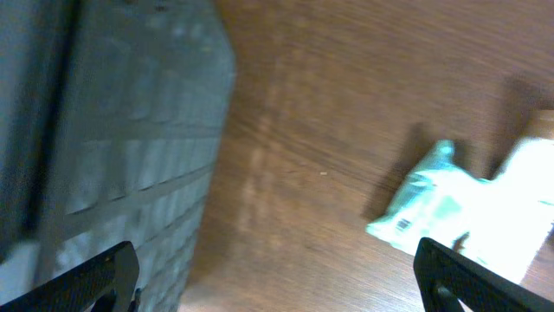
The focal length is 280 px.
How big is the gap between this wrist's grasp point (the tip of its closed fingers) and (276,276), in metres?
0.265

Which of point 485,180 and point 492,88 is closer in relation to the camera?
point 485,180

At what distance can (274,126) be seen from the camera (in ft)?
1.079

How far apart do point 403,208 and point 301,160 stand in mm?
120

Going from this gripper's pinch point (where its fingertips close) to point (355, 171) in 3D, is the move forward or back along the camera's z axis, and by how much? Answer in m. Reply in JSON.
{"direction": "forward", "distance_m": 0.225}

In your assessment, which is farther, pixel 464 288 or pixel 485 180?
pixel 485 180

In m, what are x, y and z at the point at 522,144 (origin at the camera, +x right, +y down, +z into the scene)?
(0.242, -0.012, 0.275)

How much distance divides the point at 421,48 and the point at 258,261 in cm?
30.7

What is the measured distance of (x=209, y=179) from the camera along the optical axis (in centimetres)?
33.5

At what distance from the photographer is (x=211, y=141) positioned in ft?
0.994

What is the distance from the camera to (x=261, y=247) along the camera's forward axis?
0.337 m

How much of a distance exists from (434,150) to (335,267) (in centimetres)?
17.0

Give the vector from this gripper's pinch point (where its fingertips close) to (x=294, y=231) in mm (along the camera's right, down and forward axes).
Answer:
(21, 55, 236)

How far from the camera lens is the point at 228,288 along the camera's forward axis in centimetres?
34.4

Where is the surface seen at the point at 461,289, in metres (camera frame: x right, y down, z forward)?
(0.046, 0.034, 0.070)

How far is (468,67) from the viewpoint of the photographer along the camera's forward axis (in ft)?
0.994

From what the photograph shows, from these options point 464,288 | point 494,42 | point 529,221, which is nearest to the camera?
point 464,288

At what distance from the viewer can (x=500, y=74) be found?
30.0cm

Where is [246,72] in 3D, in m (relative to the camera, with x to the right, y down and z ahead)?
(-0.037, -0.099, 0.330)

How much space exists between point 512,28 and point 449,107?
0.339 feet

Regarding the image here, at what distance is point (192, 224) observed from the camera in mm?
312

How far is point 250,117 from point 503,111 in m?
0.278

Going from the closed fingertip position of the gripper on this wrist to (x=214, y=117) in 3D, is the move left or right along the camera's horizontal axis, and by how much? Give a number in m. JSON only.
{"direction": "left", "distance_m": 0.065}

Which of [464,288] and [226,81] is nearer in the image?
[464,288]

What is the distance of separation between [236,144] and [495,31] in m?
0.309

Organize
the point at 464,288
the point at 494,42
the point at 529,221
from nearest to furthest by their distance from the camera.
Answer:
the point at 464,288 → the point at 529,221 → the point at 494,42

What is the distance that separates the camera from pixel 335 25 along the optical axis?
317 millimetres
